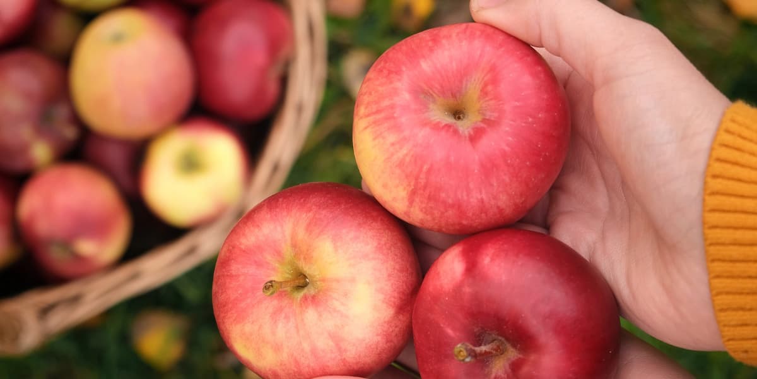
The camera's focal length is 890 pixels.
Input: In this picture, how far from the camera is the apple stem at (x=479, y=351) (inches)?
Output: The distance between the camera and the apple stem at (x=479, y=351) comes out to 11.9 inches.
